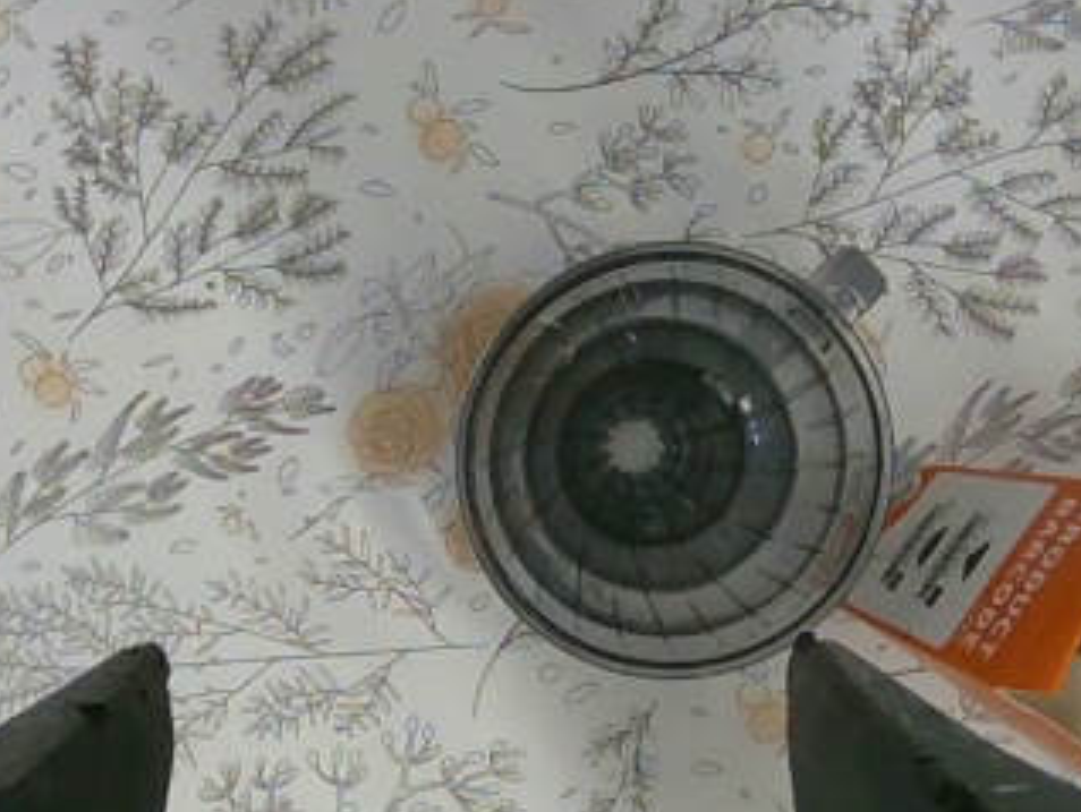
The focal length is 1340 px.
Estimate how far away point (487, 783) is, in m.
0.41
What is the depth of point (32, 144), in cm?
39.6
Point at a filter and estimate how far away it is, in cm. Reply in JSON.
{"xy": [671, 429], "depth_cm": 39.4}
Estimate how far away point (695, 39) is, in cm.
39.4
